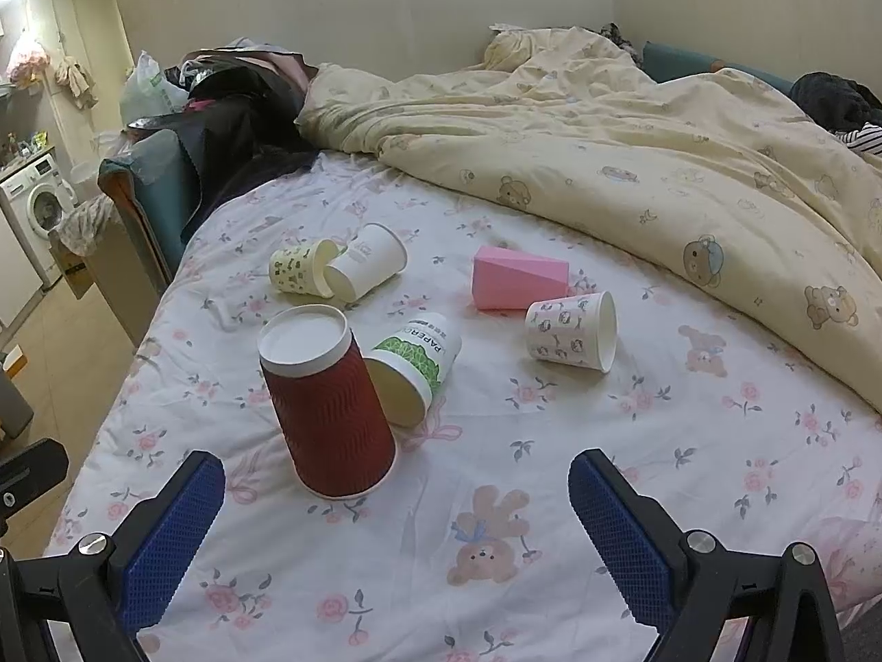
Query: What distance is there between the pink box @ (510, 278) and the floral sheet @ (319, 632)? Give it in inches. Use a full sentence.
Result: In the real scene, the pink box @ (510, 278) and the floral sheet @ (319, 632) are separated by 13.8 in, point to point.
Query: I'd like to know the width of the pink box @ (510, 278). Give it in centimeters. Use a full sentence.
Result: The width of the pink box @ (510, 278) is 5.8 cm.
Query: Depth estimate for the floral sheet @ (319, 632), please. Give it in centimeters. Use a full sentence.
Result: The camera sees the floral sheet @ (319, 632) at a depth of 21.5 cm.
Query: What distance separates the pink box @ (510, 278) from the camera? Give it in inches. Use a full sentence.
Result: The z-distance from the camera to the pink box @ (510, 278) is 16.1 in.
